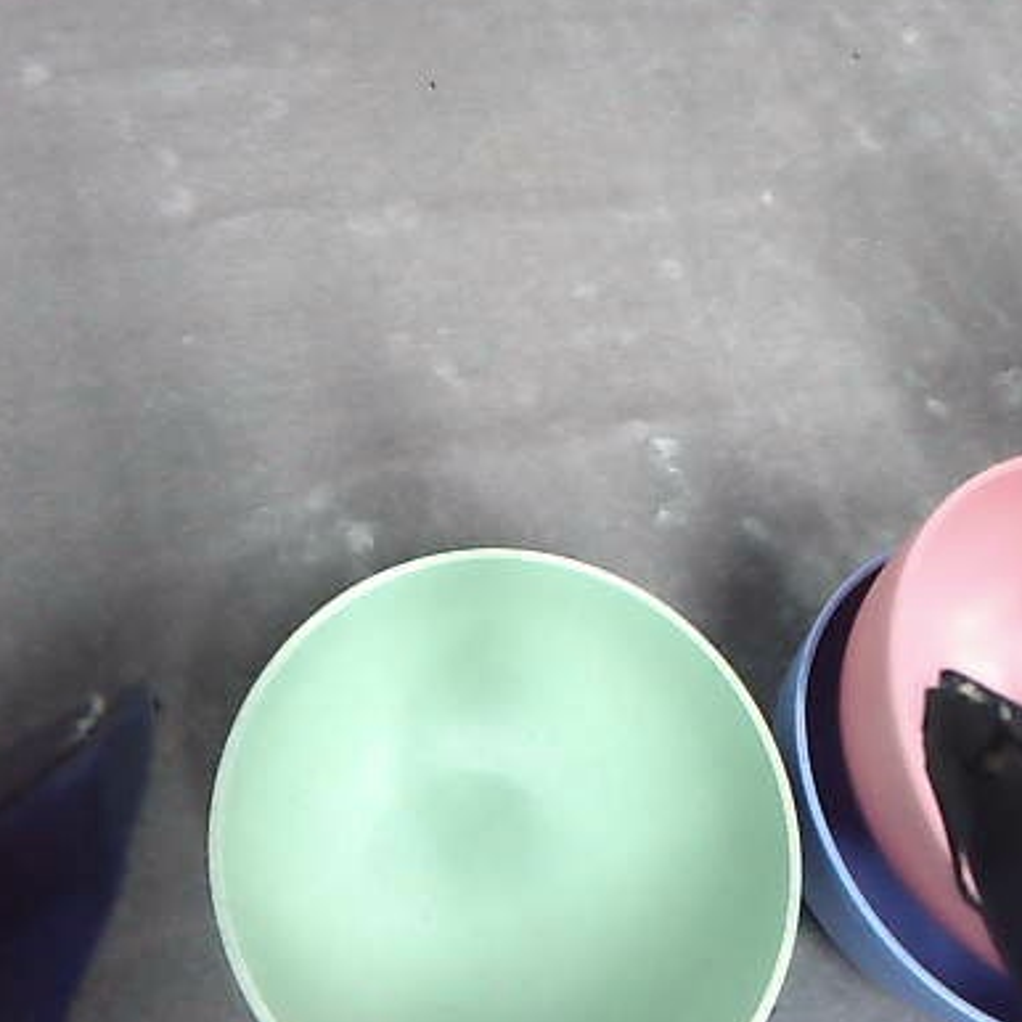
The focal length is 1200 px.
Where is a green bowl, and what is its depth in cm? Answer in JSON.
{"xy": [507, 830], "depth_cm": 36.9}
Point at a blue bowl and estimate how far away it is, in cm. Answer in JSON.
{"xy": [859, 901], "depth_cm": 31.7}
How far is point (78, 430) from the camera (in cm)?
40.7
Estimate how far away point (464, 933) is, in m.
0.35
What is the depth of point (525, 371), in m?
0.47
